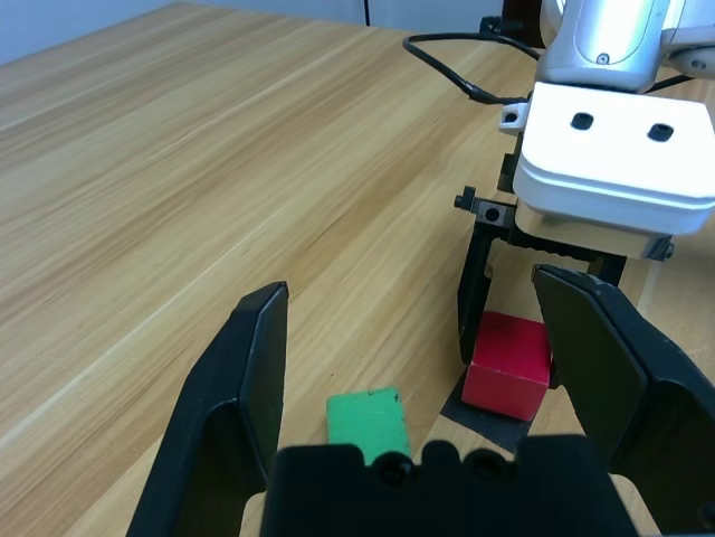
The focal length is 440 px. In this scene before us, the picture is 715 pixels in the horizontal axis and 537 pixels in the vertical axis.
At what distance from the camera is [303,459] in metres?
0.062

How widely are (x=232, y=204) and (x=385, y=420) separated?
269mm

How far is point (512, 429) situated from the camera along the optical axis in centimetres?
25.9

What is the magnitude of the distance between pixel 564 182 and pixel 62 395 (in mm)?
312

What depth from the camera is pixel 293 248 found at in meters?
0.372

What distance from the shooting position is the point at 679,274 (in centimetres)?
32.4

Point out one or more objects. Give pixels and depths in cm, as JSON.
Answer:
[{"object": "matte green cube", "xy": [369, 423], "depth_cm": 23.0}]

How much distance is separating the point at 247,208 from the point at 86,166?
21.2 centimetres

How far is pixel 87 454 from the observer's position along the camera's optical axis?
254mm

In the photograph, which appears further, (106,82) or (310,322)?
(106,82)

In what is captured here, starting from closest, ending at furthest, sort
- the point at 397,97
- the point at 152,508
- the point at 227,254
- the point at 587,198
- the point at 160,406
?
the point at 152,508 → the point at 587,198 → the point at 160,406 → the point at 227,254 → the point at 397,97

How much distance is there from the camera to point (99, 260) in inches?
14.55

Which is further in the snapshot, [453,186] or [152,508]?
[453,186]

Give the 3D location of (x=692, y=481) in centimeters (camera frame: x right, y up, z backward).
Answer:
(5.6, -3.6, -7.4)

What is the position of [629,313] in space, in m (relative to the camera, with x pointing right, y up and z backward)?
(0.059, -0.010, -0.095)

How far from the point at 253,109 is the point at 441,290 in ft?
1.176

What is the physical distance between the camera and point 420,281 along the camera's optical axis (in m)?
0.341

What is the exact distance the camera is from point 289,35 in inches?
28.21
